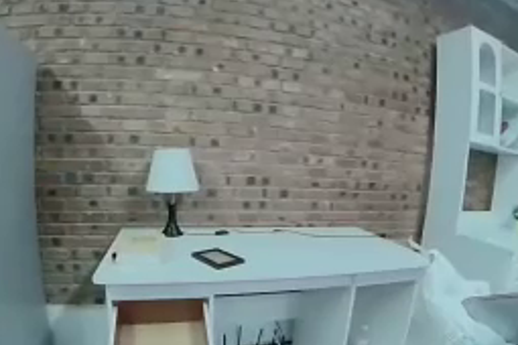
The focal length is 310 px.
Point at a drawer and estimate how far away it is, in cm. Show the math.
Pixel: (161, 335)
Edges: (111, 344), (213, 341)
Span in the image = sqrt((213 - 111)^2 + (344 - 341)^2) = 102 px
Physical span ≈ 32.6 cm
Distance from the camera = focal length * physical span / span in the image = 310 * 32.6 / 102 = 99.1 cm
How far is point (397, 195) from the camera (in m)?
1.736
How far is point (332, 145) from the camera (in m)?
1.556
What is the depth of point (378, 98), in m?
1.579
